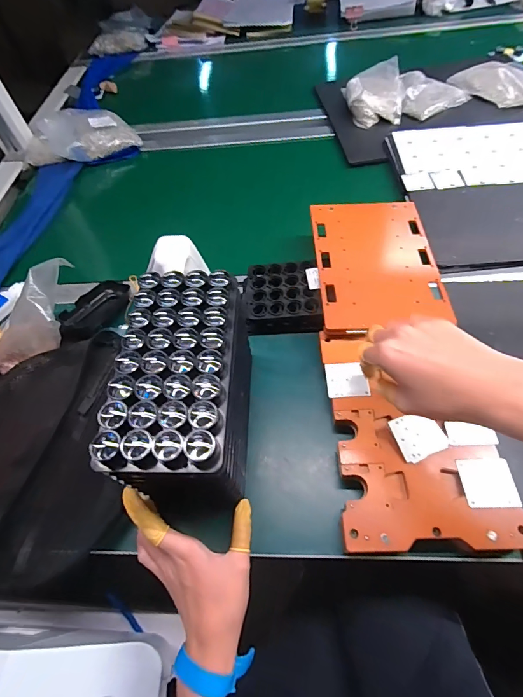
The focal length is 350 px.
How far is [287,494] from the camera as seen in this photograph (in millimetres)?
396

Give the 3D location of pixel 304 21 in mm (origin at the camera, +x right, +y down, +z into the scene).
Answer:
(135, -1030, 1117)

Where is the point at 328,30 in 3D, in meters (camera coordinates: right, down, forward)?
(0.207, -0.980, 1.093)

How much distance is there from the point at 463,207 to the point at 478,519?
480mm

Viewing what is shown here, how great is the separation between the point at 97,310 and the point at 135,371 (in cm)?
30.0

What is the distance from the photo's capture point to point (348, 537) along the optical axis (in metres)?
0.336

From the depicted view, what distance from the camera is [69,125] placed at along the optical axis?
79.9cm

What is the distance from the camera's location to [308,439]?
1.418ft

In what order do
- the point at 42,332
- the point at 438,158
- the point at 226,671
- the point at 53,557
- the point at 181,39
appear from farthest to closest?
the point at 181,39 > the point at 438,158 > the point at 42,332 > the point at 53,557 > the point at 226,671

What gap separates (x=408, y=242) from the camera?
50.4 centimetres

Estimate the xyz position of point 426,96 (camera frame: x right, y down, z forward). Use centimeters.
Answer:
(35.7, -54.6, 76.7)

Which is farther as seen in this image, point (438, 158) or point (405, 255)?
point (438, 158)

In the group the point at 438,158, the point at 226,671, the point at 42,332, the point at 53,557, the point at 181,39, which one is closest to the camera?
the point at 226,671

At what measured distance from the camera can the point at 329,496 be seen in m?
0.391

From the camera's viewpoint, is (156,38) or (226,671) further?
(156,38)

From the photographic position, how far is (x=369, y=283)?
1.528ft

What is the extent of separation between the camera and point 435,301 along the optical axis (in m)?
0.449

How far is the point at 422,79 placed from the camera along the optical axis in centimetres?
80.9

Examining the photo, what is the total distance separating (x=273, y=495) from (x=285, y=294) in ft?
0.856

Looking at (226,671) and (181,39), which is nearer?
(226,671)

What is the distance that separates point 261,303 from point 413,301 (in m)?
0.197

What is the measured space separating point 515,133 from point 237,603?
885 millimetres

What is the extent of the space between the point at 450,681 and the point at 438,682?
1.3cm
